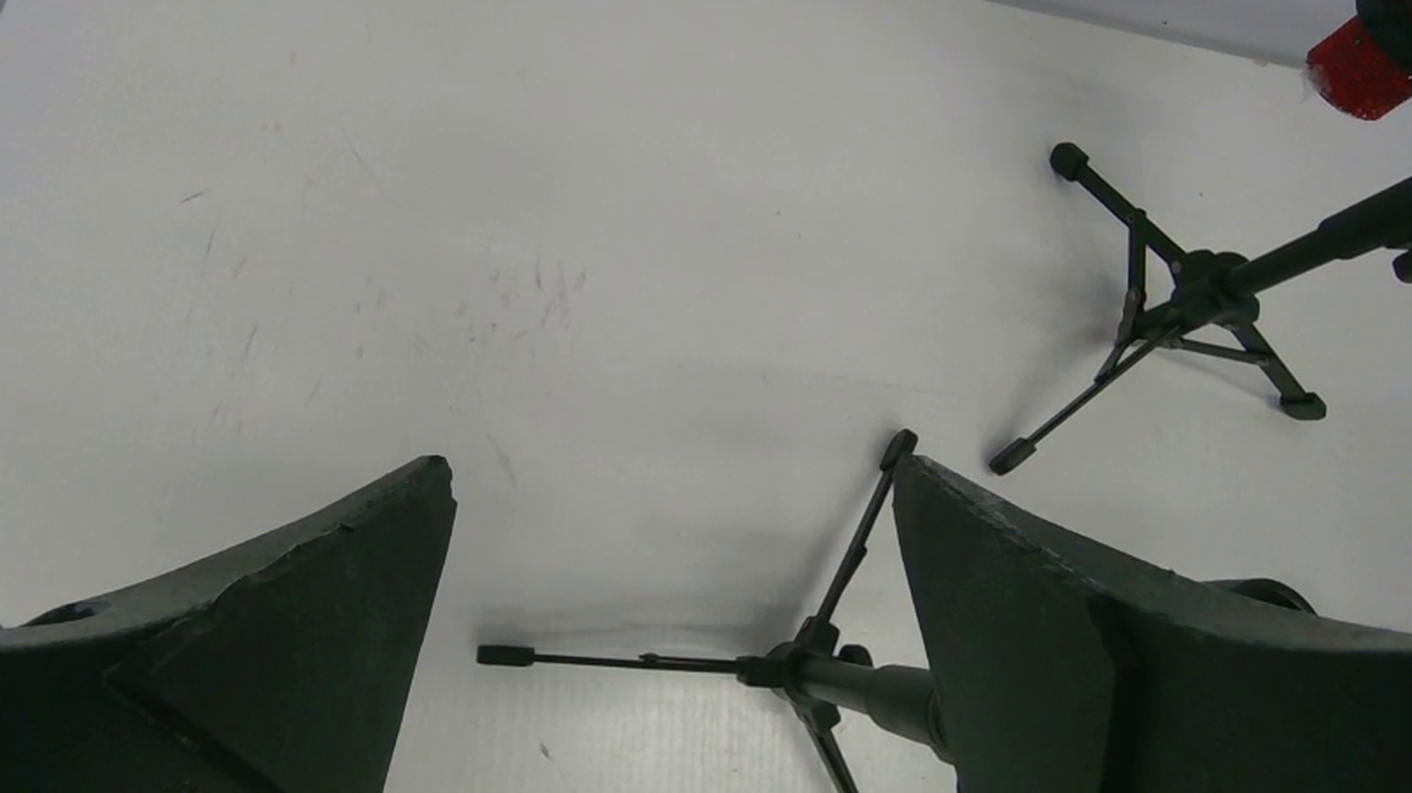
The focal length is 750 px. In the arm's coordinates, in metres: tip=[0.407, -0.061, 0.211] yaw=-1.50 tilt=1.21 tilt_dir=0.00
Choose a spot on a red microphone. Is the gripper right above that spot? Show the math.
Red microphone: at (1363, 62)
Spot straight below the gripper: (602, 563)
Offset right in the image ≈ 0.271 m
Offset up in the image ≈ 0.177 m
Image right, in the arm's axes = (cos(yaw), sin(yaw)) = (cos(-1.50), sin(-1.50)) = (0.071, -0.997)
Image up, in the arm's axes = (-sin(yaw), cos(yaw)) = (0.997, 0.071)
Move = offset right × image right + offset up × image up = 0.271 × (0.071, -0.997) + 0.177 × (0.997, 0.071) = (0.196, -0.258) m
New position = tip + move = (0.407, -0.061) + (0.196, -0.258) = (0.603, -0.319) m
Distance to move = √(0.196² + (-0.258)²) = 0.324 m
Lined up (within 0.02 m)? 0.324 ≥ 0.02, so no
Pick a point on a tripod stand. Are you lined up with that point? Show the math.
Tripod stand: at (1223, 280)
Spot straight below the gripper: (602, 563)
Offset right in the image ≈ 0.264 m
Offset up in the image ≈ 0.119 m
Image right, in the arm's axes = (cos(yaw), sin(yaw)) = (cos(-1.50), sin(-1.50)) = (0.071, -0.997)
Image up, in the arm's axes = (-sin(yaw), cos(yaw)) = (0.997, 0.071)
Move = offset right × image right + offset up × image up = 0.264 × (0.071, -0.997) + 0.119 × (0.997, 0.071) = (0.137, -0.255) m
New position = tip + move = (0.407, -0.061) + (0.137, -0.255) = (0.544, -0.316) m
Distance to move = √(0.137² + (-0.255)²) = 0.289 m
Lined up (within 0.02 m)? 0.289 ≥ 0.02, so no
